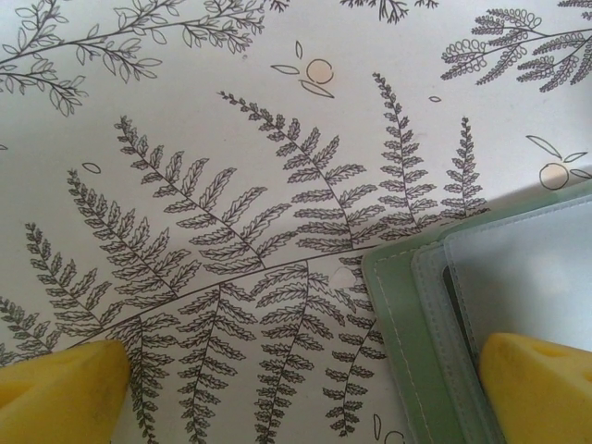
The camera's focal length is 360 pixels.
**Checking: how far is the surface at (136, 265) from the surface at (464, 370), in millimetres?**
93

**Find the depth of the surface at (324, 398). Answer in millimetres.**
98

**how about the surface at (464, 370), is it farther than 200 mm from the camera
Return a boolean.**
false

**What's the depth to the surface at (438, 172), in millimetres?**
101

